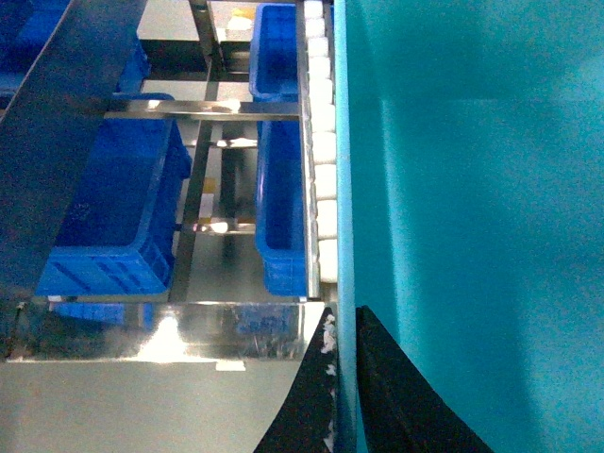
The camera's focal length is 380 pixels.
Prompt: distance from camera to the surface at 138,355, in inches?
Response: about 9.4 in

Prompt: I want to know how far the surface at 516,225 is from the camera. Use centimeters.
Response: about 19.9 cm

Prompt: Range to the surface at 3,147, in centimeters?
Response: about 23.9 cm

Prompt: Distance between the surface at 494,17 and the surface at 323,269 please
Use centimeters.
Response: about 18.0 cm

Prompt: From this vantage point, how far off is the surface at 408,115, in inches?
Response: about 8.8 in

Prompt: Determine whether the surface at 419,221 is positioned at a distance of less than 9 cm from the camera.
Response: no

